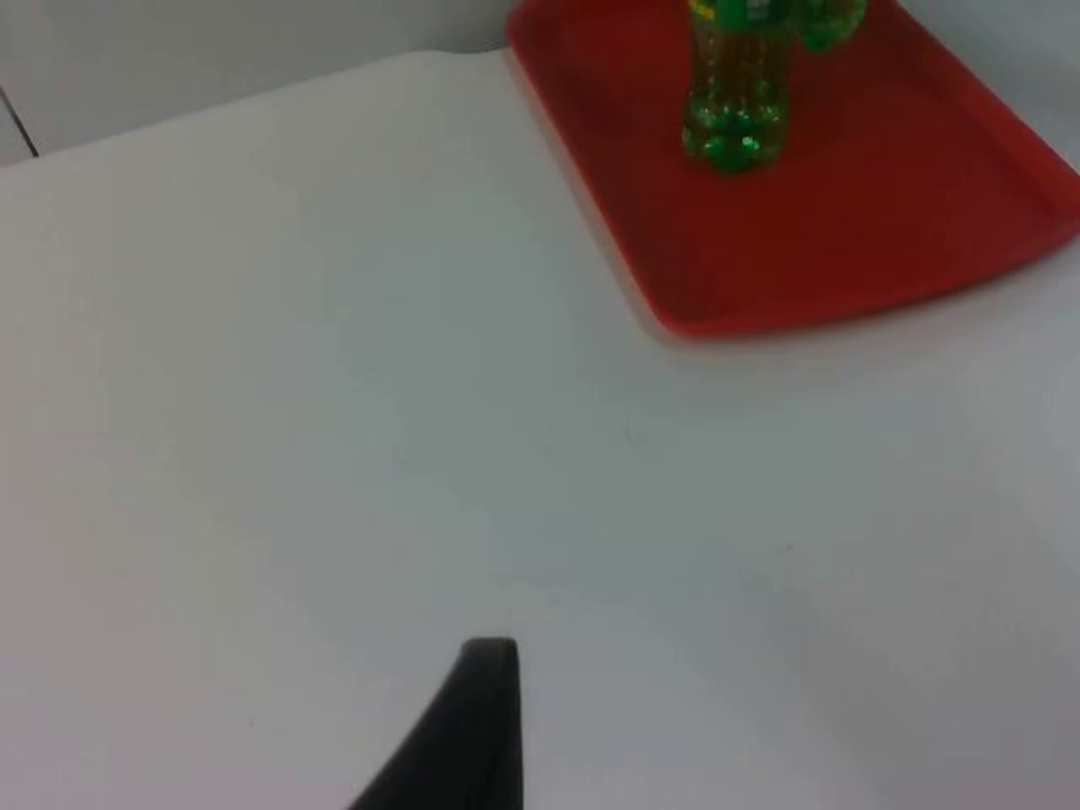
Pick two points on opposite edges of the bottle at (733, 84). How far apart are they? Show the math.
Actual span: about 5.3 cm
Edges: (693, 82), (786, 87)
Span in the image = sqrt((786 - 693)^2 + (87 - 82)^2) = 93 px
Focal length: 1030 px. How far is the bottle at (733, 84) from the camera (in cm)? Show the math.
Depth = focal length * actual span / span in the image = 1030 * 5.3 / 93 = 58.7 cm
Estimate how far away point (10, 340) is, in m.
0.578
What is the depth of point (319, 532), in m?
0.481
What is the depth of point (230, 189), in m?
0.652
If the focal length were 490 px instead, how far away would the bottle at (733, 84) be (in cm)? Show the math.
Depth = focal length * actual span / span in the image = 490 * 5.3 / 93 = 27.9 cm
